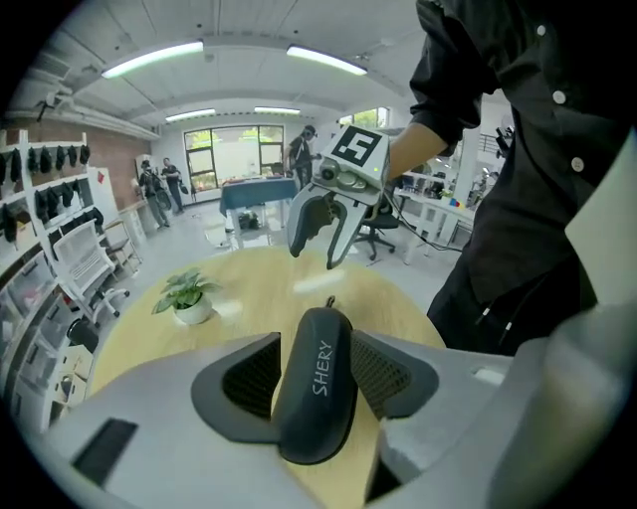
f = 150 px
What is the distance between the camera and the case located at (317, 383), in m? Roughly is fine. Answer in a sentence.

The distance between the lens and the case located at (317, 383) is 0.10 meters.

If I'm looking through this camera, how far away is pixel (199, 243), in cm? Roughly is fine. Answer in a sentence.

The estimated depth of pixel (199, 243) from the camera is 202 centimeters.

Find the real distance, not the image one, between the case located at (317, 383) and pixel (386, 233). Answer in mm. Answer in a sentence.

Pixel (386, 233) lies at a distance from the case located at (317, 383) of about 2653 millimeters.

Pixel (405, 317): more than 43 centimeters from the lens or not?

no

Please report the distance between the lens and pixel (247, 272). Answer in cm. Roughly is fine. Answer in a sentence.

In camera coordinates, pixel (247, 272) has a depth of 32 centimeters.

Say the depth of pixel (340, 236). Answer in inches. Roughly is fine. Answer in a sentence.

The distance from the camera to pixel (340, 236) is 8 inches.

